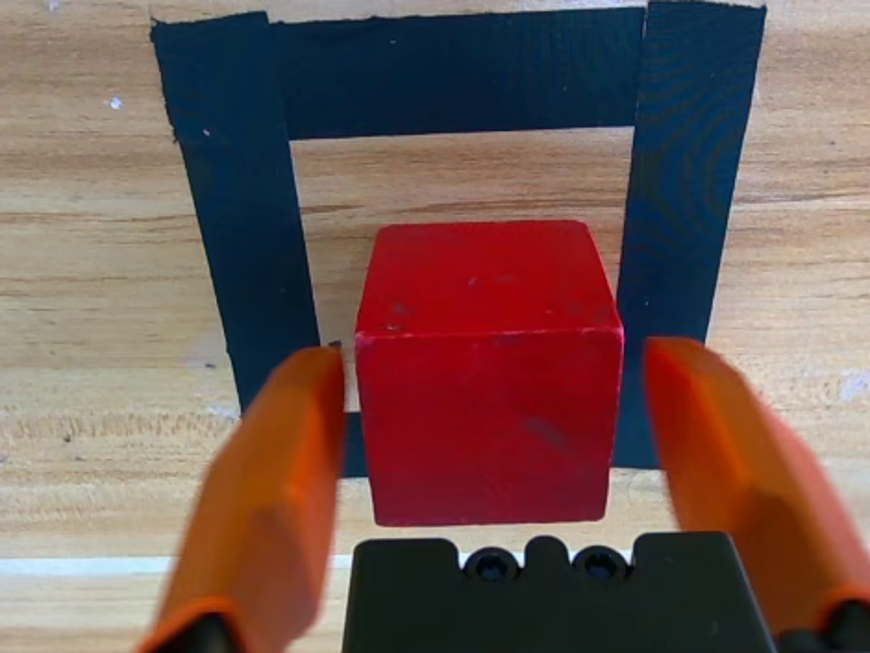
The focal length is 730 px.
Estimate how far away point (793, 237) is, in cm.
14.1
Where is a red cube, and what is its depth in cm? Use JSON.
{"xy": [487, 328], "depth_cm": 10.6}
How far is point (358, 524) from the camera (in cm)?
18.8
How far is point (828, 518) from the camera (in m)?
0.09
